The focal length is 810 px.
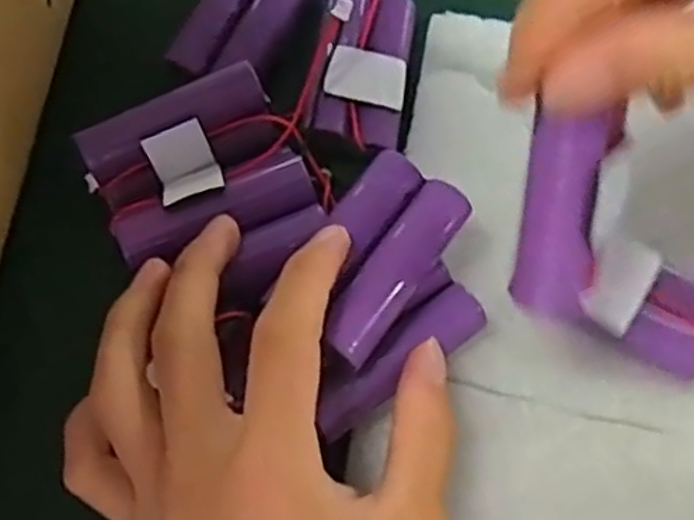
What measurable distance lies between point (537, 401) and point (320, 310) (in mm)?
87

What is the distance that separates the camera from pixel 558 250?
19.8 centimetres

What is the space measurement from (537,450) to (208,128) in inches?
6.09

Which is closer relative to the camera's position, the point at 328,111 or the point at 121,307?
the point at 121,307

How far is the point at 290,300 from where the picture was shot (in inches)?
8.90

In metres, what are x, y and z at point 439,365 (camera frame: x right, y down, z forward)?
(0.028, 0.032, 0.247)

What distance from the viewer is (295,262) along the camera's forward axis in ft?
0.759

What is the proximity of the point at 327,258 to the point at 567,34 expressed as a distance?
0.313 ft

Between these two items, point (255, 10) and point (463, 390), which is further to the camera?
point (255, 10)

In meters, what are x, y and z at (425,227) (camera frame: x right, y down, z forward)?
(0.025, -0.010, 0.259)

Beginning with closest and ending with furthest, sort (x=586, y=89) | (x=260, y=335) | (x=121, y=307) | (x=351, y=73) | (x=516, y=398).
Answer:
(x=586, y=89)
(x=260, y=335)
(x=121, y=307)
(x=516, y=398)
(x=351, y=73)

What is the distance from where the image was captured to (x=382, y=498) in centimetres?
22.4

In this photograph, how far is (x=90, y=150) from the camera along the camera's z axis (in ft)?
0.906

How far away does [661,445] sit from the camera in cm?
26.6

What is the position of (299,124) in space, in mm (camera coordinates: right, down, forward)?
(-17, -48, 289)

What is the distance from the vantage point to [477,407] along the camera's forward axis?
266 mm

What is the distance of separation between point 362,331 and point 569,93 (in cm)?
9.8

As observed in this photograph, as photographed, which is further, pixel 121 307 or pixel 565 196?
pixel 121 307

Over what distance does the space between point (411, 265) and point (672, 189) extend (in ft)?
0.340

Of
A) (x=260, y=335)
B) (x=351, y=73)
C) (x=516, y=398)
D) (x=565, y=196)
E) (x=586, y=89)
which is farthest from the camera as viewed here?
(x=351, y=73)

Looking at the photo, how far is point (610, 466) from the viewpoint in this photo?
26.2 centimetres

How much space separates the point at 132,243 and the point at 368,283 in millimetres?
77

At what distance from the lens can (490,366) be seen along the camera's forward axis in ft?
0.888
